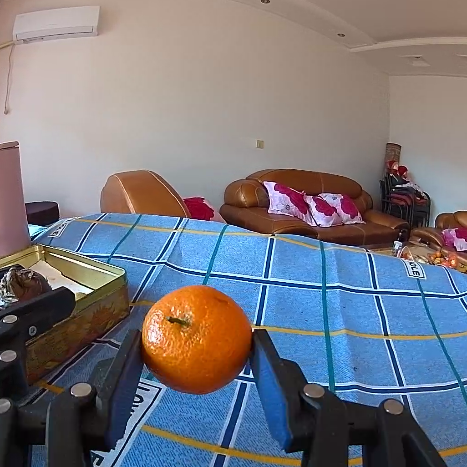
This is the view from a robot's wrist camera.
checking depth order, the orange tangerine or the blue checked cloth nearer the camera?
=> orange tangerine
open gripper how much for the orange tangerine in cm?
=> 4.3
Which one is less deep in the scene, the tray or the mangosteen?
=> mangosteen
